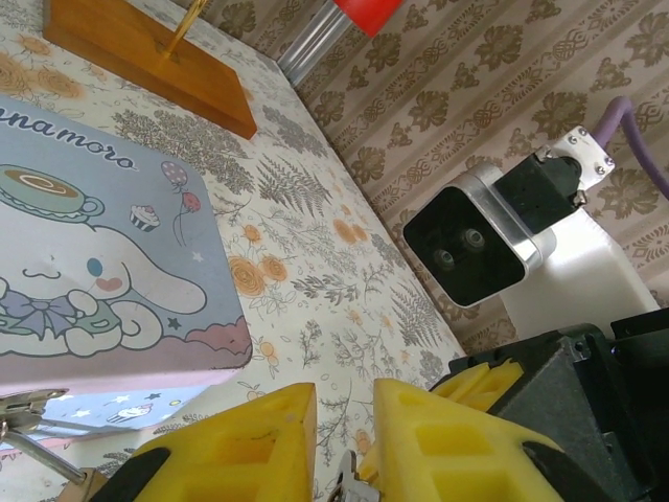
* **point (x=233, y=290) depth estimate (cm):** 20
* **point (x=207, y=153) distance to camera (cm):** 40
* **farther from camera (point (x=648, y=242) vs point (x=650, y=443)):** point (x=648, y=242)
* **camera-nearest of point (x=557, y=434) and point (x=68, y=356):** point (x=557, y=434)
* **range point (x=68, y=356) to point (x=648, y=242) (cm):** 63
* **point-to-point distance point (x=557, y=434)–point (x=207, y=153) (cm):** 38
* **point (x=593, y=473) distance to camera (cm):** 9
